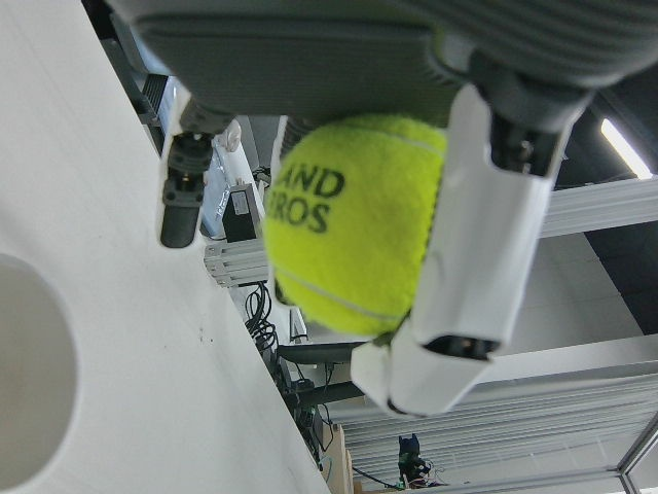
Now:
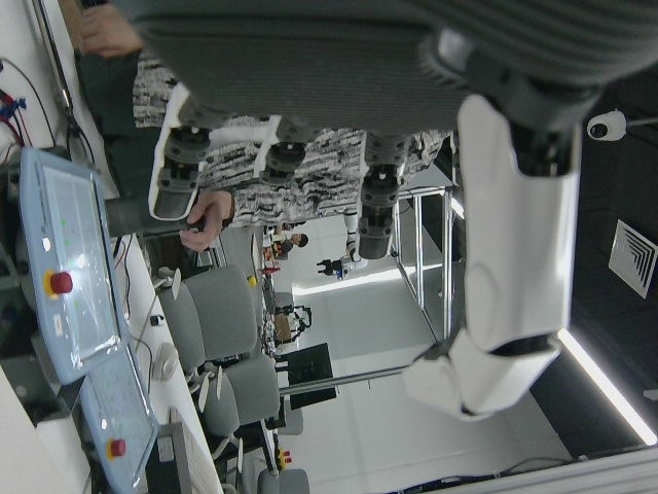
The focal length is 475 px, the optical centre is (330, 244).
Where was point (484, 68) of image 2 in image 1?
on the gripper
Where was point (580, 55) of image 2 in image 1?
on the gripper
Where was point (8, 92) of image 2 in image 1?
out of view
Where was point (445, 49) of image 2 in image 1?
on the gripper
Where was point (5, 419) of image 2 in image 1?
[95, 67]
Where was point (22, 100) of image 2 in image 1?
out of view
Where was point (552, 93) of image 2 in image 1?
on the gripper
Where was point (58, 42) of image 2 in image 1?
out of view
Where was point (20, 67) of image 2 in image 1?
out of view
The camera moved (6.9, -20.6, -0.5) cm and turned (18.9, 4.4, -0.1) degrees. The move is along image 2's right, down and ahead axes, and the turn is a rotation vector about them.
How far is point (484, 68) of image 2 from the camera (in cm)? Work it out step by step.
In image 1: it moves with the camera, so can't triangulate
Depth by eye ≈ 7.1 cm
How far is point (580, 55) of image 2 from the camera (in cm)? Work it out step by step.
In image 1: it moves with the camera, so can't triangulate
Depth by eye ≈ 5.8 cm
